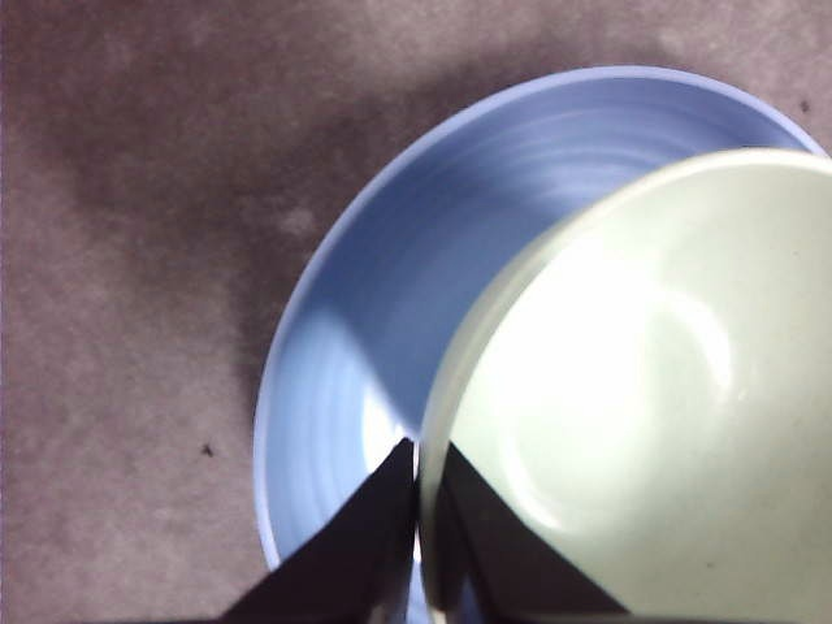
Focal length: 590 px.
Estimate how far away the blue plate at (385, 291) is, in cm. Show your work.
Real size ≈ 14.8 cm
Opposite edges: (256, 422), (708, 80)
Apparent size = √((708 - 256)² + (422 - 80)²) = 567 px
Depth = focal length · real size / apparent size = 590 · 14.8 / 567 = 15.4 cm
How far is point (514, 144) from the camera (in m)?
0.16
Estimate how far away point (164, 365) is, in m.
0.16
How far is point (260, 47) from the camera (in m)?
0.15
